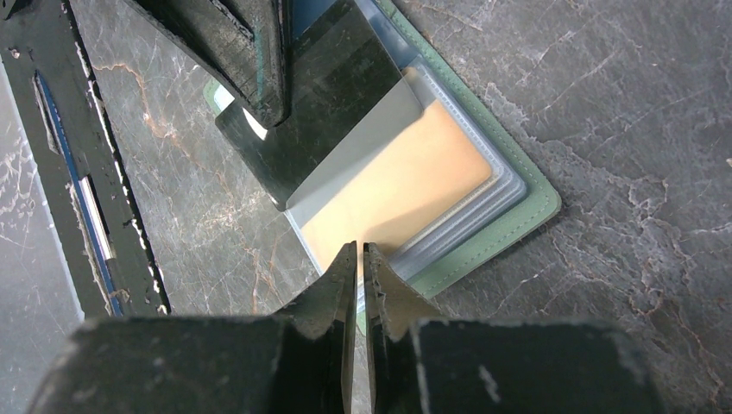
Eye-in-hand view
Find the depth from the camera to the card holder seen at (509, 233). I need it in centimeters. The card holder seen at (509, 233) sits about 13.4 centimetres away.
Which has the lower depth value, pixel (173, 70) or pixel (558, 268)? Pixel (558, 268), I think.
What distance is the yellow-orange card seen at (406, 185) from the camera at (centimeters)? Approximately 14.4 centimetres.
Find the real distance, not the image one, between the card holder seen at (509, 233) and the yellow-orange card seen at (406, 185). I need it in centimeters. approx 4.2 centimetres
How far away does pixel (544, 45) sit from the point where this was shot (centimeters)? It's roughly 13.1 centimetres from the lens.
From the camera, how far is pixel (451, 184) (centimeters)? About 13.4 centimetres.
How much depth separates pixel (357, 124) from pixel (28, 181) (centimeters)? Depth difference is 19.2 centimetres.
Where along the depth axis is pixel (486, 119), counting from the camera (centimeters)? It's roughly 14.4 centimetres from the lens.
